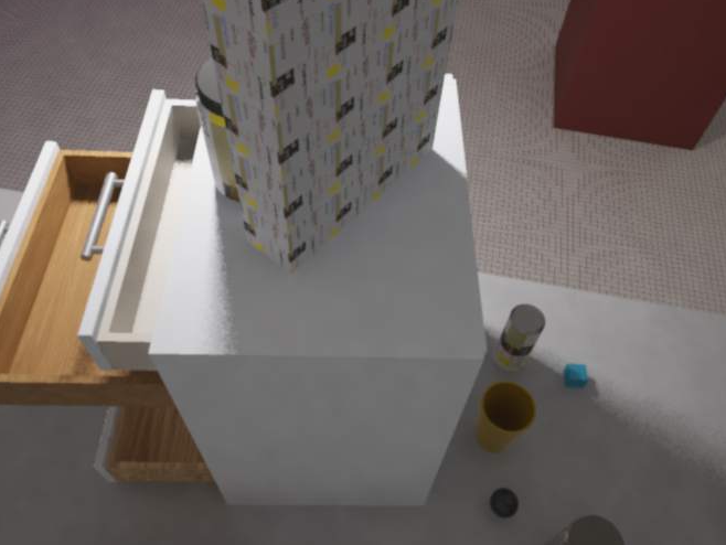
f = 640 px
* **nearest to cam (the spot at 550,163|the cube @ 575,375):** the cube @ 575,375
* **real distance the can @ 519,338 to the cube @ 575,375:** 0.138 meters
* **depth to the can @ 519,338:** 0.931 meters
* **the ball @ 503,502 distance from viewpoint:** 0.874 meters
